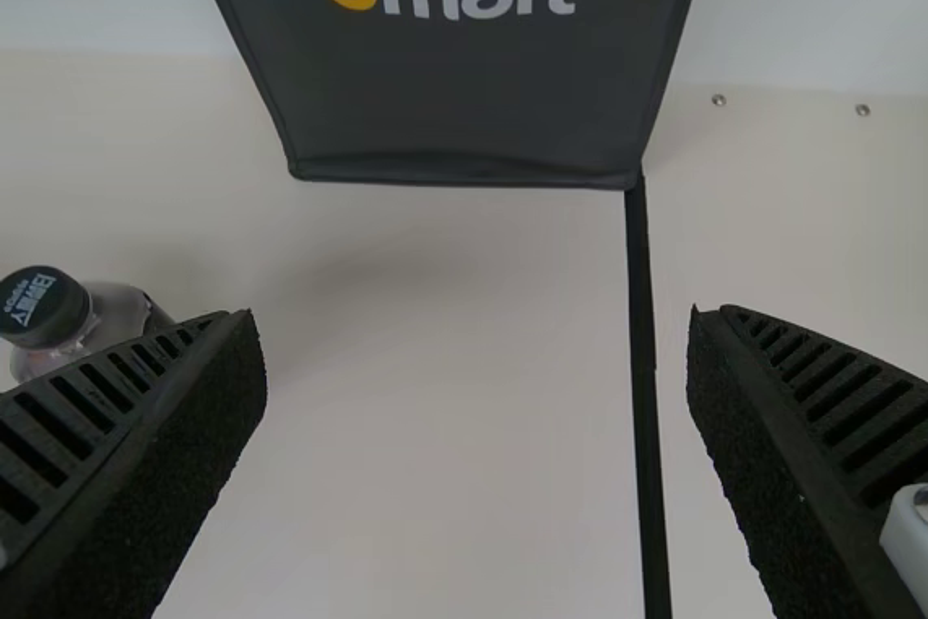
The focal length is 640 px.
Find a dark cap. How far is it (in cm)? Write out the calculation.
Pixel: (44, 306)
Endpoints: (45, 267), (45, 346)
Size in pixels = 346 − 267 = 79 px
Real size ≈ 4.0 cm
Depth = focal length × real size ÷ size in pixels = 640 × 4.0 ÷ 79 = 32.4 cm
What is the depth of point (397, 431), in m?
0.448
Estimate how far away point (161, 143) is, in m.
0.552
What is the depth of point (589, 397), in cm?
46.6
